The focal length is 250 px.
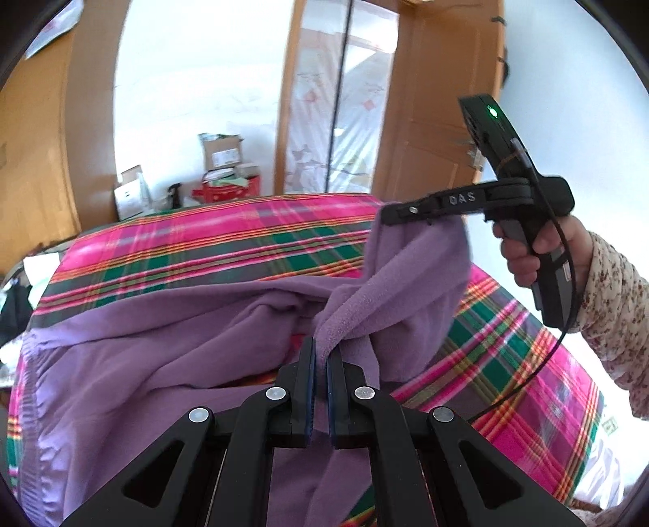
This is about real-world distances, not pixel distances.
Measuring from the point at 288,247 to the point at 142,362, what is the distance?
0.893 ft

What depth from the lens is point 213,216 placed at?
0.451m

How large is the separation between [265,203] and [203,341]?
393 mm

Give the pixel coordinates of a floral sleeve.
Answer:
[609,292]

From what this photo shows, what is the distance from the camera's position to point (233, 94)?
3.270 ft

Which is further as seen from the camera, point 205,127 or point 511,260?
point 205,127

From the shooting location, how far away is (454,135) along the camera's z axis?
97.1 centimetres

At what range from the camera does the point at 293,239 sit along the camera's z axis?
1.337 feet

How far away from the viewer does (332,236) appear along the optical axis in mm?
429

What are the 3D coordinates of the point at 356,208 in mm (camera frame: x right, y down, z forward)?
(77, -163, 563)

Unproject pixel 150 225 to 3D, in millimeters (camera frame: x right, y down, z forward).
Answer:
(-345, -107, 404)

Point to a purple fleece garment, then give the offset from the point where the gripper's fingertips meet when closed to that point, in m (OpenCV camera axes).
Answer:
(170,348), offset (-0.133, 0.026, 0.052)

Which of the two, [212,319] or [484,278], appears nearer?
[212,319]

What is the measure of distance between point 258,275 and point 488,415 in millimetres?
316

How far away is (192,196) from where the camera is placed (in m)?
1.232

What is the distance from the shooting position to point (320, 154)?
167.3 centimetres

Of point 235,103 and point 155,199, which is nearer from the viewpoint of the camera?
point 235,103

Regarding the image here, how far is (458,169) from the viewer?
1.000m

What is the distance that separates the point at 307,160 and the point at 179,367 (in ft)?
5.774
